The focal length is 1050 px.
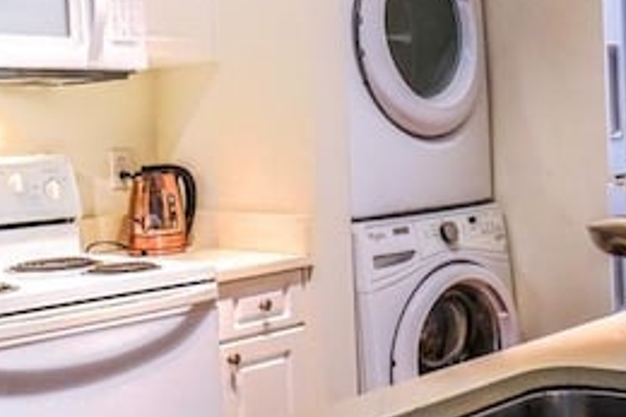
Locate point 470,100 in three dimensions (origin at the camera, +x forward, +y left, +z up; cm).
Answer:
(347, -53, 36)

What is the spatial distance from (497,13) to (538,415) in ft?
8.13

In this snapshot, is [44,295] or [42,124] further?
[42,124]

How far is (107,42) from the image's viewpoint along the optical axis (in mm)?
2867

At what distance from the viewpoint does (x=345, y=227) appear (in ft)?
10.1

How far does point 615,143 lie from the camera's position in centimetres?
236

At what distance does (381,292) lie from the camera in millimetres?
3109

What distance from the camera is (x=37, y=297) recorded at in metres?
2.34

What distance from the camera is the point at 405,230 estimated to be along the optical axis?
10.5 feet

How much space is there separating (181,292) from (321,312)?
545 mm

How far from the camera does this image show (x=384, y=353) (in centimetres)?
311

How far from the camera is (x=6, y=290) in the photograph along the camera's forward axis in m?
2.38

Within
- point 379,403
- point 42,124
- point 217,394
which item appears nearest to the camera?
point 379,403

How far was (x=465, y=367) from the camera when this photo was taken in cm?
140

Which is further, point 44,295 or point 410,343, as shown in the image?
point 410,343

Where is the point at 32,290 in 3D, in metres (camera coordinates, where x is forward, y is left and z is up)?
(2.38, 0.60, -0.17)

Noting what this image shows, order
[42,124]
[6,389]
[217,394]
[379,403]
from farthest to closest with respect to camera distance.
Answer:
[42,124], [217,394], [6,389], [379,403]

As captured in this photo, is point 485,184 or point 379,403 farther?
point 485,184

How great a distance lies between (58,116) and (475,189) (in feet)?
4.43

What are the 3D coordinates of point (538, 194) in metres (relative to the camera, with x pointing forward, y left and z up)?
(3.51, -0.76, 0.05)

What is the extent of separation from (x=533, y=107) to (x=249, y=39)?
3.29 feet

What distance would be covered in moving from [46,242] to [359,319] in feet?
3.00

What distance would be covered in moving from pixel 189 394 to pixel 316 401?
499mm
